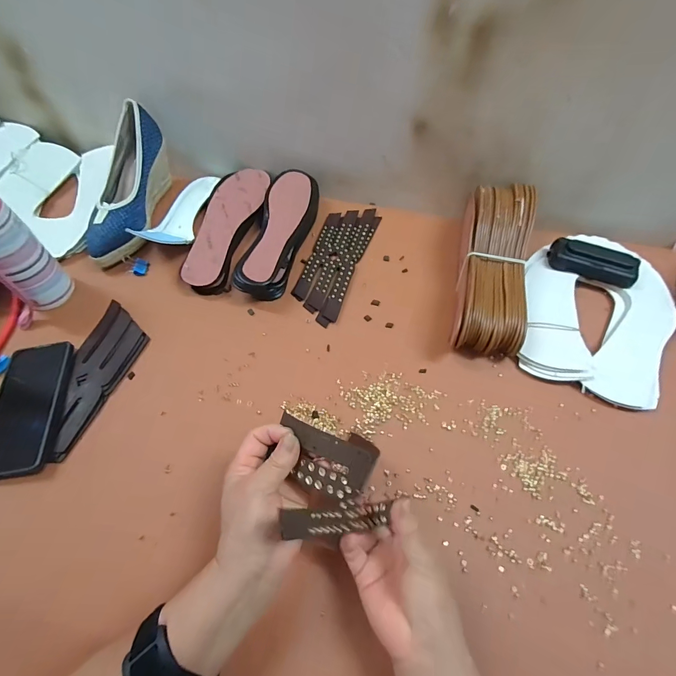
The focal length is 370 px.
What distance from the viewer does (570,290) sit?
516 millimetres

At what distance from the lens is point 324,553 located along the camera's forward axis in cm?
35.9

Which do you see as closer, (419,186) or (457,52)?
(457,52)

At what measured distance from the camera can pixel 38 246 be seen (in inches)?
17.45

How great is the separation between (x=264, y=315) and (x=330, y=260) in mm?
128

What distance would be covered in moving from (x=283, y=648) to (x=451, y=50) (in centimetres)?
64.2

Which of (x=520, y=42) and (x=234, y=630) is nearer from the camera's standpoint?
(x=234, y=630)

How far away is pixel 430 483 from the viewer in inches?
15.69

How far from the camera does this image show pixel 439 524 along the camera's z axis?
1.243 feet

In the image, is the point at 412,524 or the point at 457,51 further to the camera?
the point at 457,51

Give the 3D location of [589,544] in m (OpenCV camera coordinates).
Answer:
(0.244, 0.202, 0.376)

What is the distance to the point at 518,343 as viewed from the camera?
1.464 ft

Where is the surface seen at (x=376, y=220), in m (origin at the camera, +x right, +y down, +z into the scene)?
(0.059, -0.187, 0.598)

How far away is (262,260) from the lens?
1.599 feet

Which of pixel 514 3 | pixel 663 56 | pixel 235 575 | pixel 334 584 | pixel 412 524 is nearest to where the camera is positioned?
pixel 235 575

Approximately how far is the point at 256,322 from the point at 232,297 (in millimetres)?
58

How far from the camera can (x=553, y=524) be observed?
0.383 metres

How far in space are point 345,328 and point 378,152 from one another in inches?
12.24

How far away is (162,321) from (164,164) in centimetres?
29.3

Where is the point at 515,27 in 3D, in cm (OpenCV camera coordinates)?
(19.1, -33.7, 41.8)

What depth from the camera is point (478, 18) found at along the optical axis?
408mm

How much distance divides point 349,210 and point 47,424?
19.70 inches

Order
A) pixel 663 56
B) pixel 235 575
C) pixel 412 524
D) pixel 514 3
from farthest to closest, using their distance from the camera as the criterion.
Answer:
pixel 663 56
pixel 514 3
pixel 412 524
pixel 235 575
